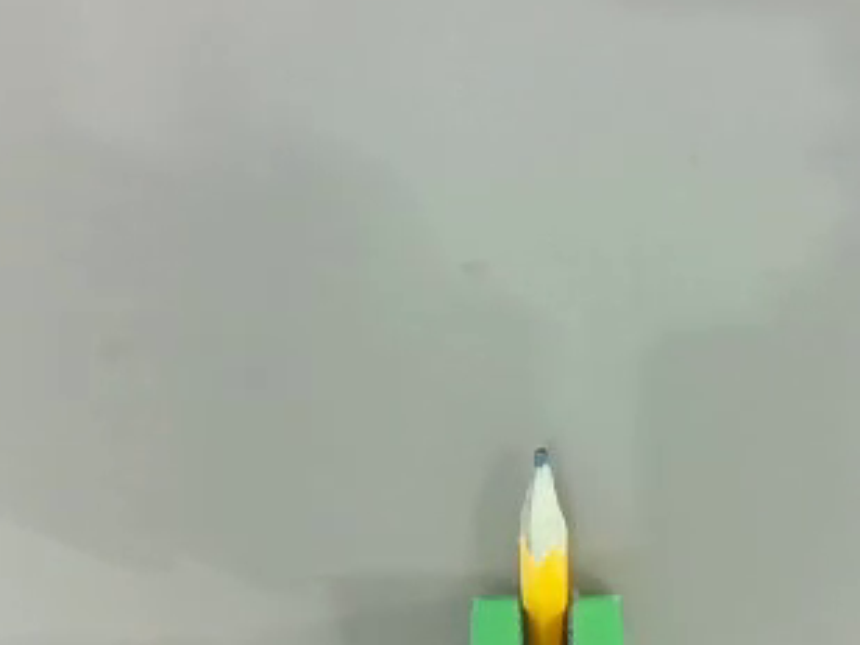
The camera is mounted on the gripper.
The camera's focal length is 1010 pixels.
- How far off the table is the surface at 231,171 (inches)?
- about 0.0 in
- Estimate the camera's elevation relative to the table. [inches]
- about 5.5 in
